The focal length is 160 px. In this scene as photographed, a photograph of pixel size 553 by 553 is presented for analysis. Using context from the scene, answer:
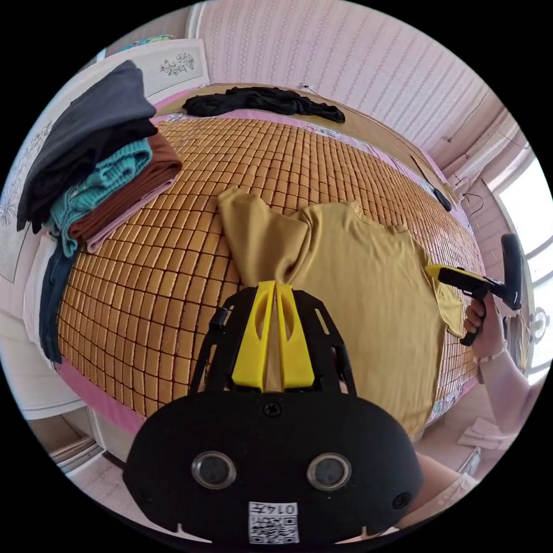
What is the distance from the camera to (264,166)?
369mm

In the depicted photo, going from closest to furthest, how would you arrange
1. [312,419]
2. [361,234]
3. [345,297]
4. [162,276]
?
[312,419] < [162,276] < [345,297] < [361,234]

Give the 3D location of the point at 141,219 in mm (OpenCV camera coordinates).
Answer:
(-309, -141, 274)

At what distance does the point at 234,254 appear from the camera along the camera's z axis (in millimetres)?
282

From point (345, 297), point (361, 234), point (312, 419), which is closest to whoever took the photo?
point (312, 419)

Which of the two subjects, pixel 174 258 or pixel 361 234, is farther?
pixel 361 234

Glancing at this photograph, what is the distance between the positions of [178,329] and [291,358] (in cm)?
23.7

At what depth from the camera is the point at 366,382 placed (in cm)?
25.6

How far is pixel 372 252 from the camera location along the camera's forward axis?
13.80 inches

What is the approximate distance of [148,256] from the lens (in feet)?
0.835

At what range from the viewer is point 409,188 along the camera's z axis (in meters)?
0.528

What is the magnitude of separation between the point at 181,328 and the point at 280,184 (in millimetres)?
371

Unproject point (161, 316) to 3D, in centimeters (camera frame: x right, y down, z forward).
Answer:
(-19.6, 5.8, 22.8)

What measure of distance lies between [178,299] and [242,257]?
0.134 metres

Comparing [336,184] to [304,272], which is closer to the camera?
[304,272]

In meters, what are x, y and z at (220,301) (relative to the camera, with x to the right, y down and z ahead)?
(-0.094, 0.032, 0.254)

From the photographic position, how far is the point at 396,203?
44.1 cm

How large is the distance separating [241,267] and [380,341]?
315 mm

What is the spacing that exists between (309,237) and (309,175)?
0.748 ft

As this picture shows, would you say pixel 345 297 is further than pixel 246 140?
No

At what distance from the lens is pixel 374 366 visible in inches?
10.57

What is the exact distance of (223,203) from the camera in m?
0.308

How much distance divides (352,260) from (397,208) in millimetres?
335
